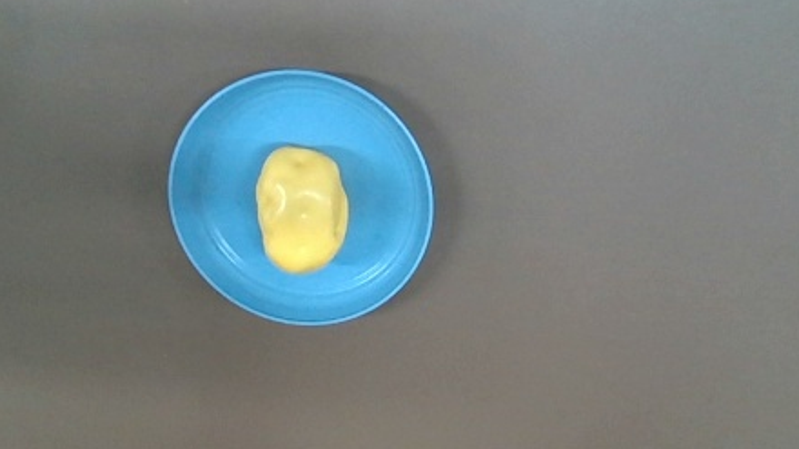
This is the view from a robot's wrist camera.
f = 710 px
Which of the plate at (287, 106) or the yellow potato at (300, 191) could be photographed in full against the smaller backdrop?
[A] the plate
[B] the yellow potato
B
If the plate at (287, 106) and the yellow potato at (300, 191) were moved into a crowded drawer, which would need the smaller clear patch, the yellow potato at (300, 191) or the plate at (287, 106)?
[A] the plate
[B] the yellow potato
B
